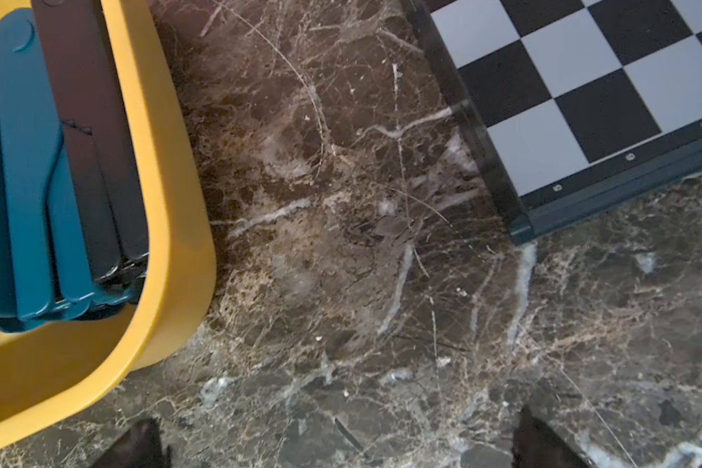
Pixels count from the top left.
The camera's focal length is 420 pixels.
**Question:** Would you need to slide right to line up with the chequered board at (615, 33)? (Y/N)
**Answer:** Y

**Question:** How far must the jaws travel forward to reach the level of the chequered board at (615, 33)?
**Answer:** Approx. 113 mm

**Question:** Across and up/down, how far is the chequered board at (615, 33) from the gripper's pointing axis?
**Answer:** Right: 110 mm / up: 68 mm

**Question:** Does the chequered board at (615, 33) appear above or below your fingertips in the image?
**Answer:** Above

